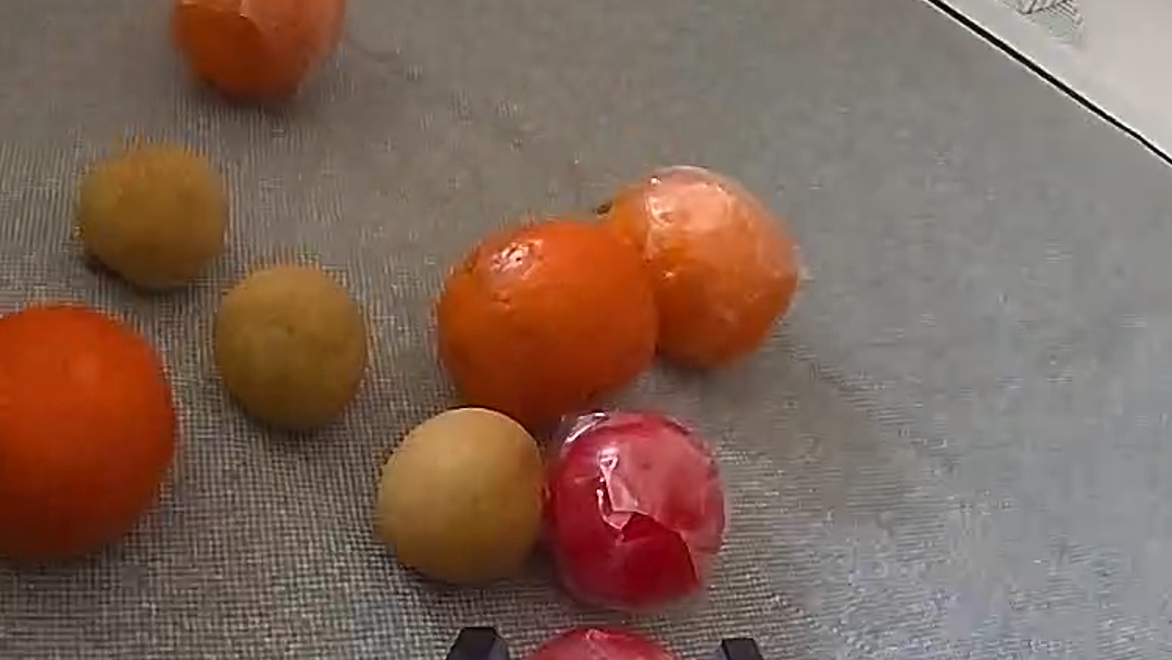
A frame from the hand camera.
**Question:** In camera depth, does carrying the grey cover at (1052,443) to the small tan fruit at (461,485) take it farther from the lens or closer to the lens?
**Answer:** closer

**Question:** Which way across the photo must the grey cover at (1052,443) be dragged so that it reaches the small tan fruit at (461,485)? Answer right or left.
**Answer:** left

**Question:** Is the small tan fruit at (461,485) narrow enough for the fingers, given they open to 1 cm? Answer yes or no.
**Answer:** no

